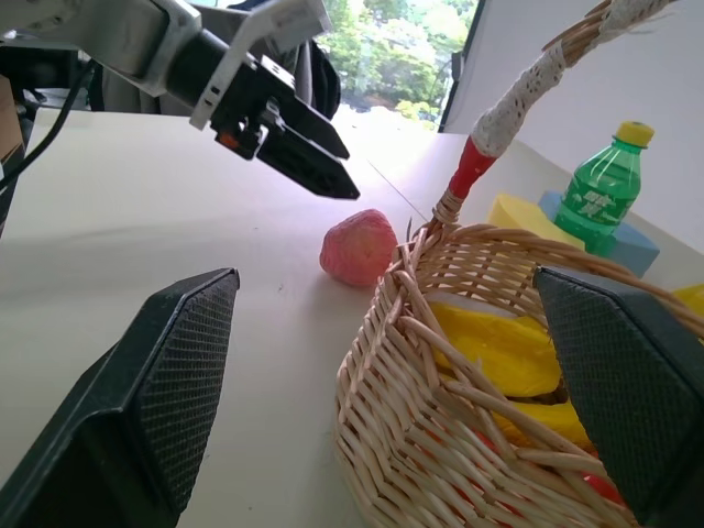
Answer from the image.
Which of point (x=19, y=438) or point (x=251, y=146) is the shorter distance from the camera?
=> point (x=19, y=438)
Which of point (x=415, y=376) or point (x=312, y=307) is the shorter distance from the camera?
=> point (x=415, y=376)
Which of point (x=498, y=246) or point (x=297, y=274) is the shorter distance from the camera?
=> point (x=498, y=246)
